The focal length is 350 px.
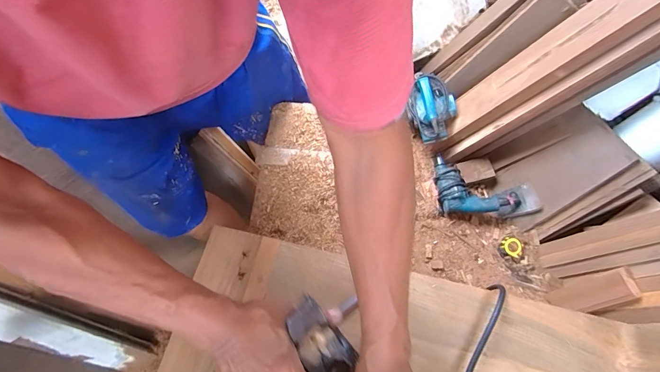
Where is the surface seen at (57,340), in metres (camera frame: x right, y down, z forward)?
(-0.535, 0.304, 0.657)

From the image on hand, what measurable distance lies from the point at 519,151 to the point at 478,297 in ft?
2.788

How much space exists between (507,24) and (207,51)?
101.8cm

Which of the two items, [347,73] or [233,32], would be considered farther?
[233,32]

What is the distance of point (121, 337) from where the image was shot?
2.490 feet

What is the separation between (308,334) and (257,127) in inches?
18.27

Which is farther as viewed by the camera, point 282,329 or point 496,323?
point 496,323

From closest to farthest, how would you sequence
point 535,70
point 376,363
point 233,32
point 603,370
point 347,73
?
1. point 347,73
2. point 233,32
3. point 376,363
4. point 603,370
5. point 535,70

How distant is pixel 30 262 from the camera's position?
0.903 ft

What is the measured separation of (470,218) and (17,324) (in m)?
1.191

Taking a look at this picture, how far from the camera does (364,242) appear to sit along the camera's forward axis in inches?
12.59

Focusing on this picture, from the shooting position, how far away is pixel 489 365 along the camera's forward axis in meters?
0.437

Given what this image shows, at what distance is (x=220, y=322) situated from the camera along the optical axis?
0.340 meters

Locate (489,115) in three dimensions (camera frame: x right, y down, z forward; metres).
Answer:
(0.489, -0.215, 1.085)

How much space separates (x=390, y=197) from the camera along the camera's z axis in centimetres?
30.7

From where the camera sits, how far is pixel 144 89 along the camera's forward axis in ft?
0.956

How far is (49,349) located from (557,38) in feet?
4.513

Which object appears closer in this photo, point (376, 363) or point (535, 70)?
point (376, 363)

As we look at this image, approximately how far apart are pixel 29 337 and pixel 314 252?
1.890 feet

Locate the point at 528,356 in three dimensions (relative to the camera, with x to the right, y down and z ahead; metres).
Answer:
(0.254, 0.218, 0.444)

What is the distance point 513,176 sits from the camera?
1179mm

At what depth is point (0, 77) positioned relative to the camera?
23.6cm

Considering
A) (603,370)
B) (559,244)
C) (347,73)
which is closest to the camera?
(347,73)
